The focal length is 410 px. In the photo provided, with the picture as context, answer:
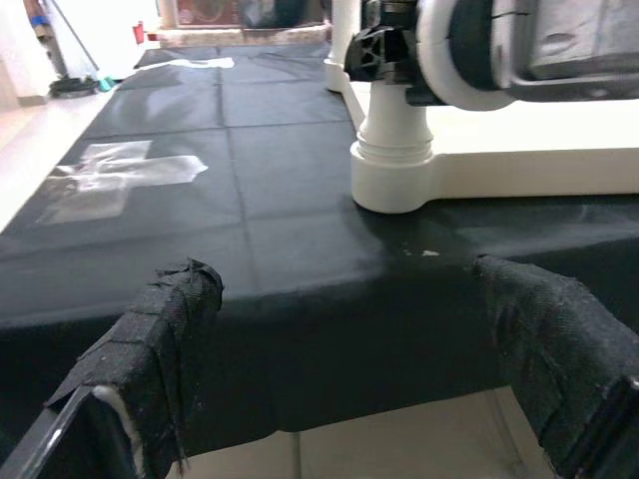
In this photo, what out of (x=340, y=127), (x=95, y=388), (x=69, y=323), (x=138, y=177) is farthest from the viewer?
(x=340, y=127)

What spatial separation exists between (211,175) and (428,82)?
0.634 feet

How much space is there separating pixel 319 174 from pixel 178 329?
258mm

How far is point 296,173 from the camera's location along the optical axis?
324 mm

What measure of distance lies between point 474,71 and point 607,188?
0.18m

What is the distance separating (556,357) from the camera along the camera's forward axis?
0.233 ft

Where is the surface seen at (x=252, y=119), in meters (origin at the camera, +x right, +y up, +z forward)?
(-0.074, 0.132, 0.433)

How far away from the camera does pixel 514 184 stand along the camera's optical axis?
276 mm

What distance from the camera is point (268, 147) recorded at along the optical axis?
368 millimetres

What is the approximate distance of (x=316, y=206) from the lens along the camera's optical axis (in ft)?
0.91

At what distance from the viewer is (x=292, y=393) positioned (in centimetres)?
22.6

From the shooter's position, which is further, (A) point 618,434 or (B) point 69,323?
(B) point 69,323

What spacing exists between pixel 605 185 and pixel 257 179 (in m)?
0.25

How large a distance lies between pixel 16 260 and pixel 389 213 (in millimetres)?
224

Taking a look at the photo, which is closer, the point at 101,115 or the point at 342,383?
the point at 342,383

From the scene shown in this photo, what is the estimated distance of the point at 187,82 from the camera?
571 mm

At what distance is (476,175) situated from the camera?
270 millimetres

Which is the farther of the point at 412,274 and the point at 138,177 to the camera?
the point at 138,177

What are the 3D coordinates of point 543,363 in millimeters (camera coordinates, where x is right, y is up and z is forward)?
(42, -23, 75)

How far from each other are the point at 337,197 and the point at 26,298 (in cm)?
19.3

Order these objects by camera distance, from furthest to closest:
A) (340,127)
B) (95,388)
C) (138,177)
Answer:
(340,127), (138,177), (95,388)

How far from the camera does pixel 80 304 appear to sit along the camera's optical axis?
20.1 centimetres

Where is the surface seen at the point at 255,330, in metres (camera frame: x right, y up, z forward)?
(-0.033, -0.045, 0.204)
